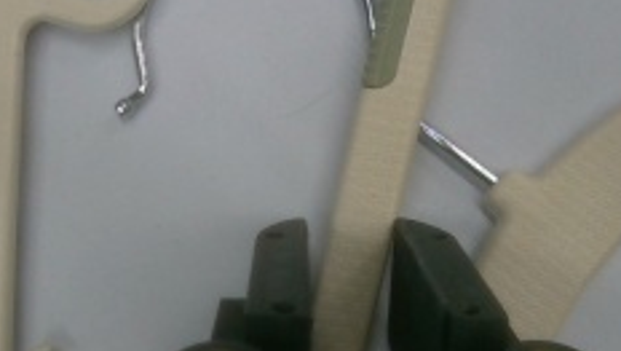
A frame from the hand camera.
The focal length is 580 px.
What is the depth value of the bar at column 370, row 215? Roughly is fine. 97 mm
what depth is the surface at column 210, row 172 at
Roughly is fine. 112 mm
What's the z-distance of the surface at column 566, row 73 from the camera? Roughly is fine. 112 mm
